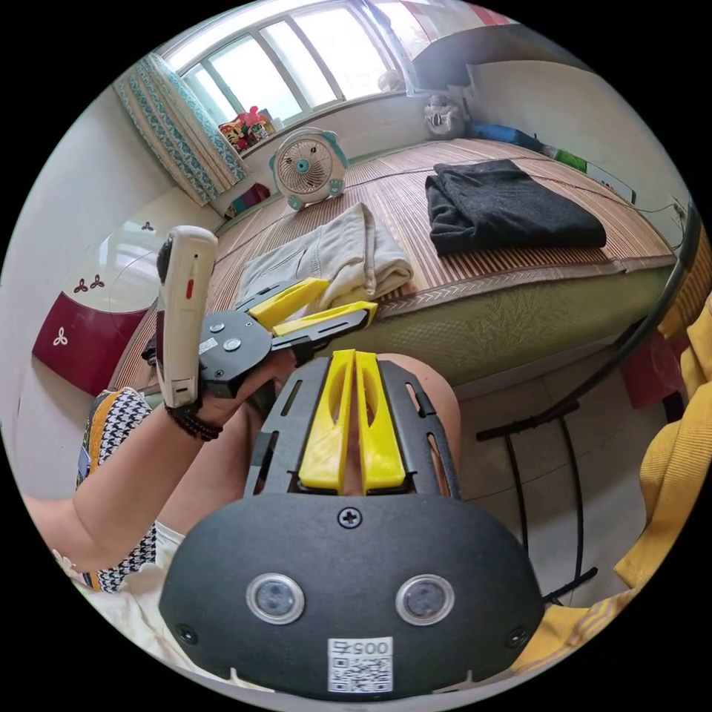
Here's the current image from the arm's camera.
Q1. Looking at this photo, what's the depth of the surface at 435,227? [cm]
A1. 32.2 cm.

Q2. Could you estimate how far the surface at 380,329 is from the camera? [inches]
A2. 13.0 in.

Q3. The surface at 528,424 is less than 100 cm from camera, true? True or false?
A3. True.

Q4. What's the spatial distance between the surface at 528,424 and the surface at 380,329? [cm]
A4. 70.6 cm.

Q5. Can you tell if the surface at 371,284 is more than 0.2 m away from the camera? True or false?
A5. True.

